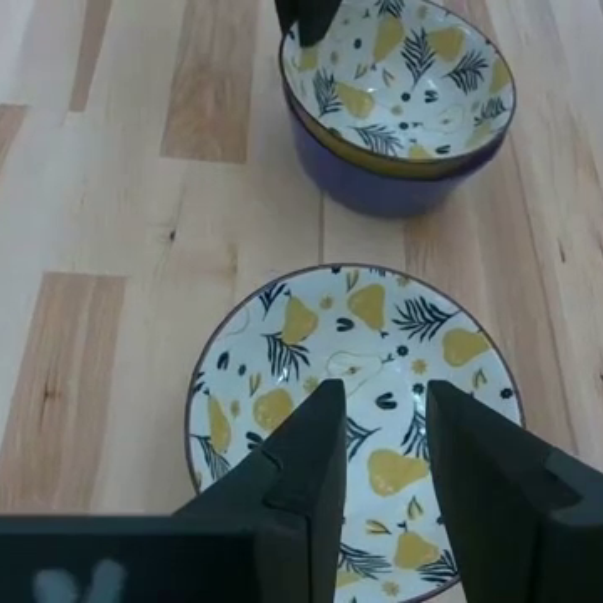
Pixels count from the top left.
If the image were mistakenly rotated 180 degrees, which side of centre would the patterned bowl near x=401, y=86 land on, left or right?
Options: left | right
left
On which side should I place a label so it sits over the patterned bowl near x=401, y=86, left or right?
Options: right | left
right
